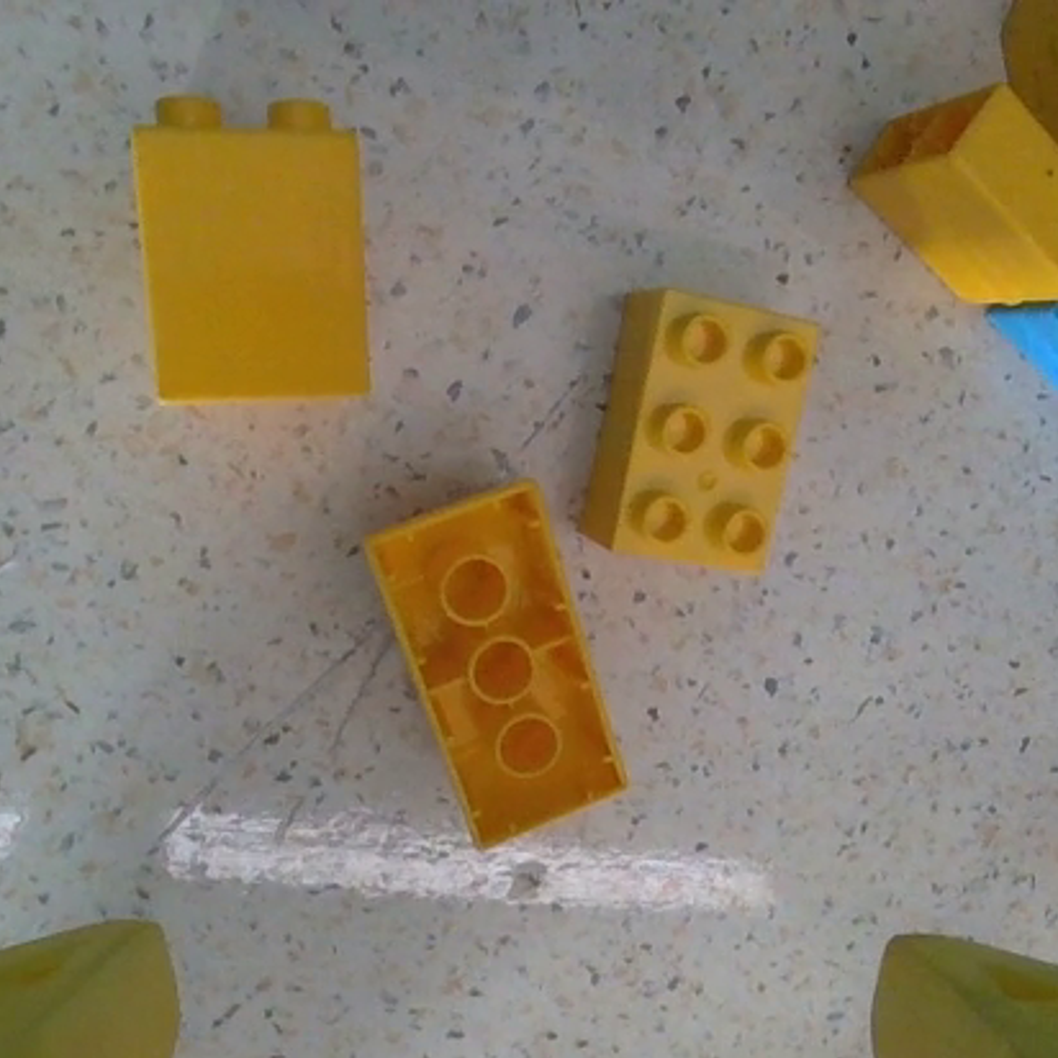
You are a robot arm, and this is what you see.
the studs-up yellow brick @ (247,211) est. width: 0.031m
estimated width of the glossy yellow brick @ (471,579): 0.032m
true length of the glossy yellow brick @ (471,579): 0.063m
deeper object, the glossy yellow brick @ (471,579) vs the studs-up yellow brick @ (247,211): the glossy yellow brick
